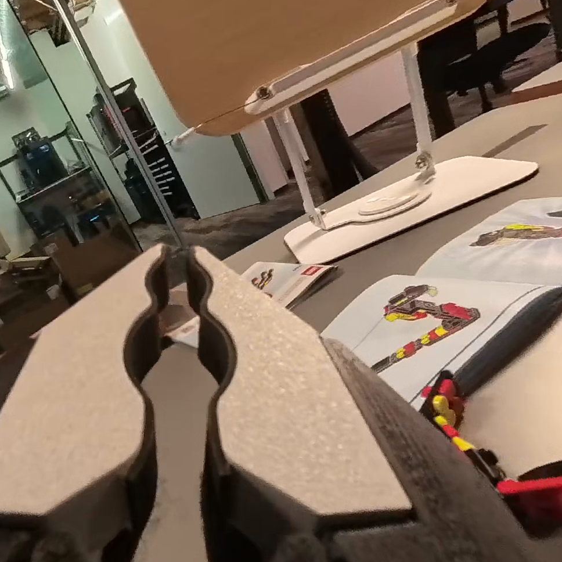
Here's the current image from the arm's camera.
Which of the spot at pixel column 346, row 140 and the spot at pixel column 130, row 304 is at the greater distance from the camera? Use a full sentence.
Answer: Comparing the spot at pixel column 346, row 140 with the spot at pixel column 130, row 304, the object at greater depth is the spot at pixel column 346, row 140.
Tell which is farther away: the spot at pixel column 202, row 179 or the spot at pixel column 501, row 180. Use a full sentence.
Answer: Ranking the spot at pixel column 202, row 179 and the spot at pixel column 501, row 180 by depth, the farther comes out as the spot at pixel column 202, row 179.
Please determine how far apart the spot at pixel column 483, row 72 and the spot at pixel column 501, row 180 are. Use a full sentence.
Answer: The straight-line distance between the spot at pixel column 483, row 72 and the spot at pixel column 501, row 180 is 2.68 m.
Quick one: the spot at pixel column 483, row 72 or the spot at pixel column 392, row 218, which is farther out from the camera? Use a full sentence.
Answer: In this photo, of the spot at pixel column 392, row 218 and the spot at pixel column 483, row 72, the more distant one is the spot at pixel column 483, row 72.
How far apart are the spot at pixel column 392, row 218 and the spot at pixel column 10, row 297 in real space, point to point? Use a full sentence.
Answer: The distance separating the spot at pixel column 392, row 218 and the spot at pixel column 10, row 297 is roughly 2.59 m.
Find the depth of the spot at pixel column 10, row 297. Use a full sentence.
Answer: From the lens, the spot at pixel column 10, row 297 is about 2.46 m away.
